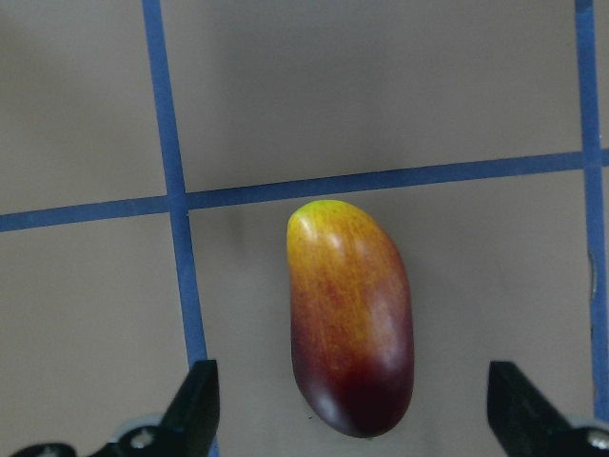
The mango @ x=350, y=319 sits 20.4cm from the camera.
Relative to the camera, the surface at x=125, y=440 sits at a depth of 10.1cm.
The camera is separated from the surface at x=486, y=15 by 24.0cm.
